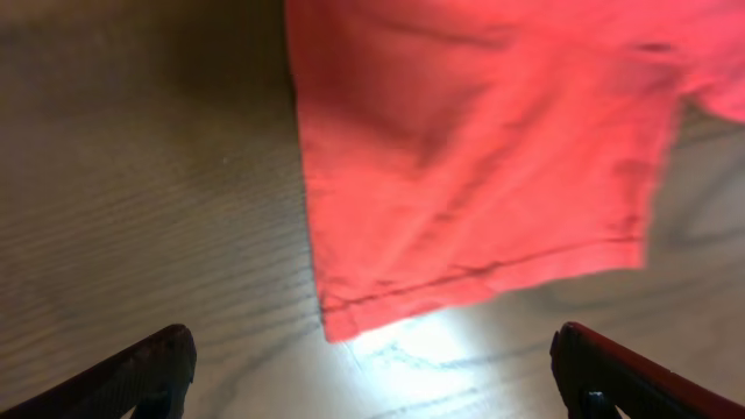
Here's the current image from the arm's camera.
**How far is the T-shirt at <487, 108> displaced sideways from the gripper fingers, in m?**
0.06 m right

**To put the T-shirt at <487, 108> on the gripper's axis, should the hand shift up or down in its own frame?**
up

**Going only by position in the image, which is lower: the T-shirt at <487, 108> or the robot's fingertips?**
the robot's fingertips

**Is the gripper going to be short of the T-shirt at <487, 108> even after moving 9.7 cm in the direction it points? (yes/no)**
yes

